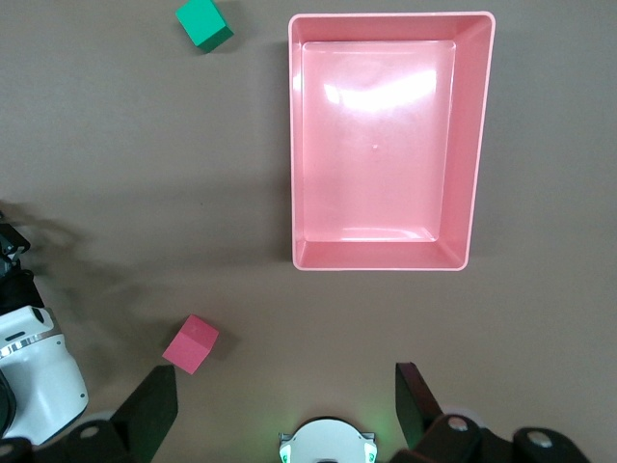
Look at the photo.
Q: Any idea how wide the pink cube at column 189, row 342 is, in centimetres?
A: 6.2 centimetres.
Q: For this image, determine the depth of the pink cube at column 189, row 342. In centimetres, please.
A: 61.1 centimetres.
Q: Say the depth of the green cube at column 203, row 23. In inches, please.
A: 18.8 inches.
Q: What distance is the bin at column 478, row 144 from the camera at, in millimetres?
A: 471 millimetres.
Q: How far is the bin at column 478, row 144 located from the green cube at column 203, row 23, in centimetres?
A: 38.5 centimetres.
